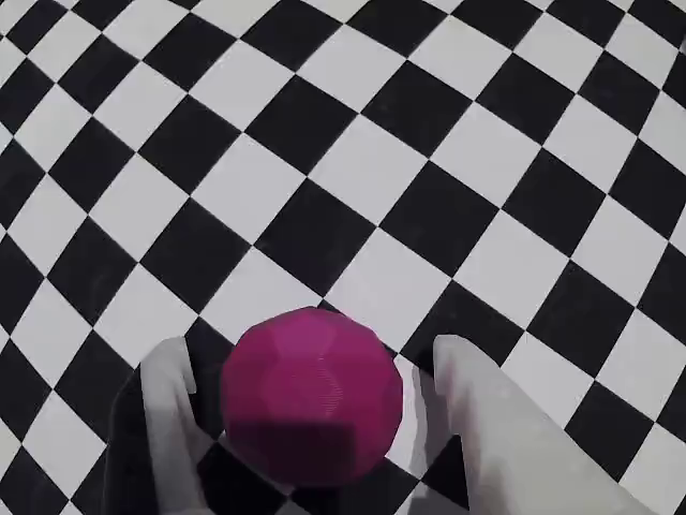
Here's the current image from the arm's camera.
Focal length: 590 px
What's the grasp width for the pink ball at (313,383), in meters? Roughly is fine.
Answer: approximately 0.03 m
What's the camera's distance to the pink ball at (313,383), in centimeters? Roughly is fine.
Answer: approximately 9 cm
